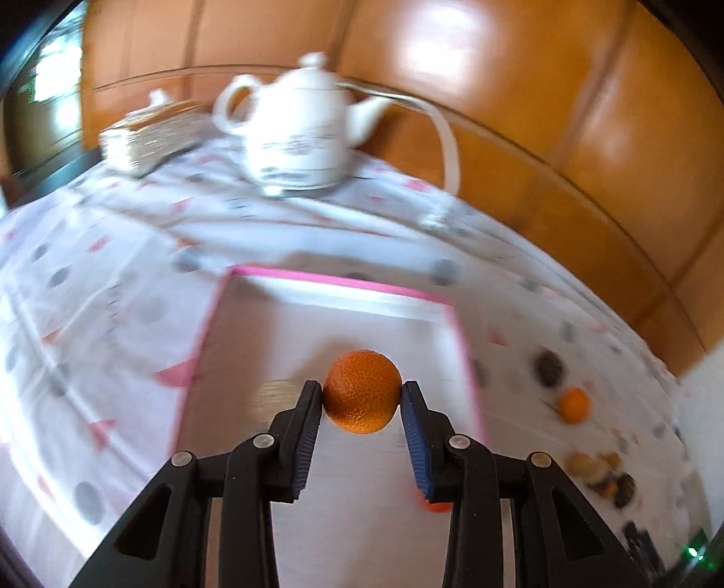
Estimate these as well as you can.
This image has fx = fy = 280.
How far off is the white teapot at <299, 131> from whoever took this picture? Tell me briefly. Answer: I'd estimate 26.2 centimetres.
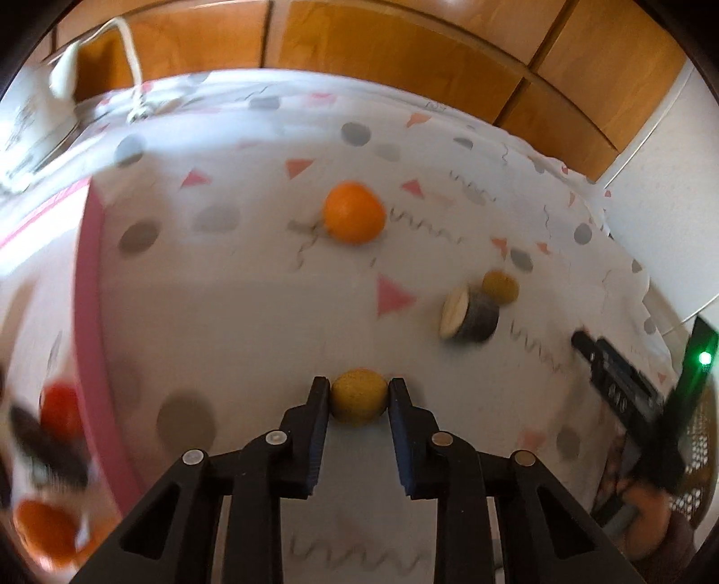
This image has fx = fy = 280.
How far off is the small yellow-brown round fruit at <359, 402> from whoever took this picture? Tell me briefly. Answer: I'd estimate 10.2 centimetres.
